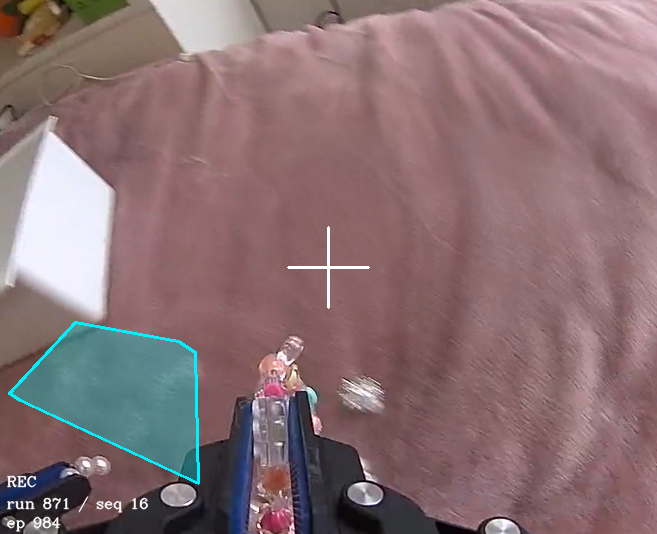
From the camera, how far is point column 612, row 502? 16.1 centimetres
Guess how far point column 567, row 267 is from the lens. 22.8 centimetres
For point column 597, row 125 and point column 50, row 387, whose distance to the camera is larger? Point column 50, row 387
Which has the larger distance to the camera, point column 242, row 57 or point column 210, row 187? Point column 242, row 57
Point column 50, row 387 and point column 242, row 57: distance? 37.3 centimetres
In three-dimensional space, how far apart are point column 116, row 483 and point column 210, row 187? 23.7 centimetres
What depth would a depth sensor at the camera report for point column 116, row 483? 24.7 centimetres
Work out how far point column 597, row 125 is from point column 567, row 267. 11.5 centimetres
